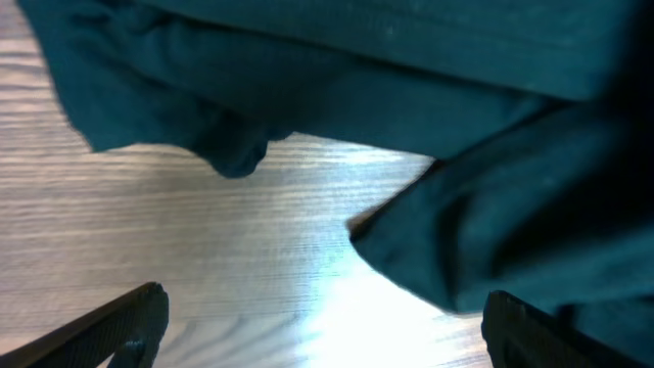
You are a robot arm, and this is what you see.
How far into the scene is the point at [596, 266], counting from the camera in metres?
0.137 m.
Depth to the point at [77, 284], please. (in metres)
0.192 m.
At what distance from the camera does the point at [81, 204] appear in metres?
0.179 m.
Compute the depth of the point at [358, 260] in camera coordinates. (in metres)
0.196 m.
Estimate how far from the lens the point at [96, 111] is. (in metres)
0.154 m.
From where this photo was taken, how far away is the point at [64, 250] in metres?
0.185 m.
